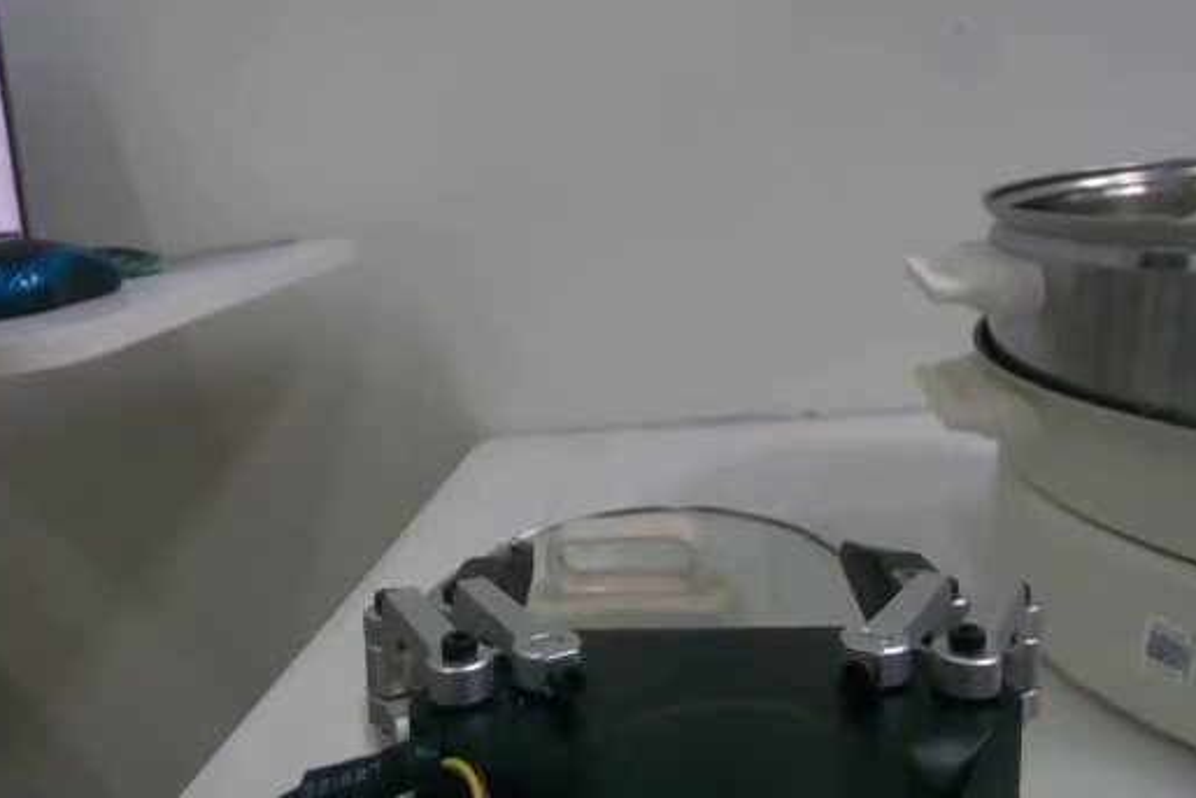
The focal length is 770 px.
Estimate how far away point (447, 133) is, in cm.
67.7
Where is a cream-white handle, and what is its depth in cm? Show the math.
Pixel: (980, 280)
Endpoints: (910, 279), (1043, 279)
Size in the image = 1043 - 910 = 133 px
Actual size ≈ 5.6 cm
Distance = focal length · actual size / size in the image = 770 · 5.6 / 133 = 32.4 cm
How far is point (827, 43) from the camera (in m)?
0.621
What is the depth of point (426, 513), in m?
0.605
